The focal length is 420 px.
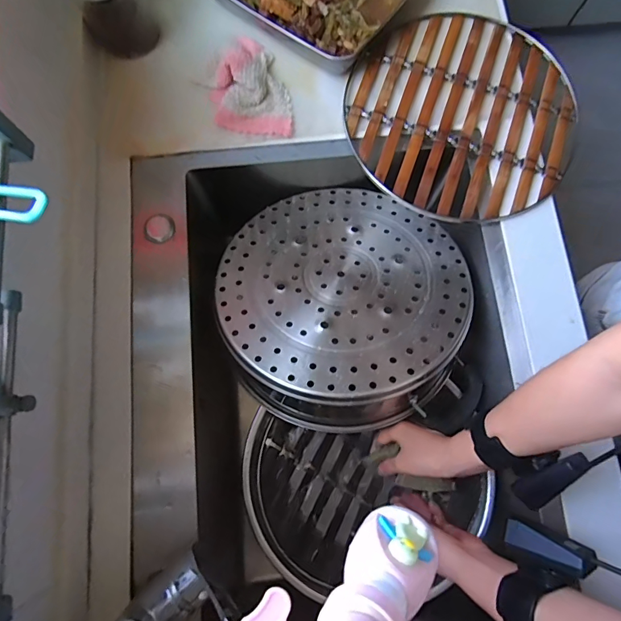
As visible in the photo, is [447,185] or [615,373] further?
[447,185]

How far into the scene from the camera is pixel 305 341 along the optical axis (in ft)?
1.540

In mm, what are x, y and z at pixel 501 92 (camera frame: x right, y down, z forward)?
(253, -288, 549)

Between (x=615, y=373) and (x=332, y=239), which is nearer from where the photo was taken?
(x=615, y=373)

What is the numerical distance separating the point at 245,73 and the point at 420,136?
23.5cm

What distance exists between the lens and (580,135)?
1.428 meters

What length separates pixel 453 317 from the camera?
1.577 ft

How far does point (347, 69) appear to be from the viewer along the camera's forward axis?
0.543m

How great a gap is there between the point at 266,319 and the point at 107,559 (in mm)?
309

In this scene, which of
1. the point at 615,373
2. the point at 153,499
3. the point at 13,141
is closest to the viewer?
the point at 615,373

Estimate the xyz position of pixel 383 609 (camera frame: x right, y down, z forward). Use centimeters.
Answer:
(3.0, 12.4, 17.3)

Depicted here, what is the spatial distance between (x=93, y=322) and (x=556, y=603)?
0.530 m

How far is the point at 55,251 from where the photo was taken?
1.508 feet

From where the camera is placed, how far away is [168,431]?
0.627 metres

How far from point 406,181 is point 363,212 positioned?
0.082m

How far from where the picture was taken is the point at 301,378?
44.6 centimetres

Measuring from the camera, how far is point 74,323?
470 mm

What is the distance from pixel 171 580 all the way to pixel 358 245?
1.355 ft

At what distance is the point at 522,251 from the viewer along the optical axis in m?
0.500

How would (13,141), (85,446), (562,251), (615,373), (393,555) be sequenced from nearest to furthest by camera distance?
(393,555) → (615,373) → (13,141) → (85,446) → (562,251)

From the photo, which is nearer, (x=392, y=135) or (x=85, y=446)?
(x=85, y=446)

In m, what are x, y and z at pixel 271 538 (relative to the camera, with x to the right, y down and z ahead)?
(-0.047, 0.275, 0.502)

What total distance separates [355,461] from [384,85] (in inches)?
19.48
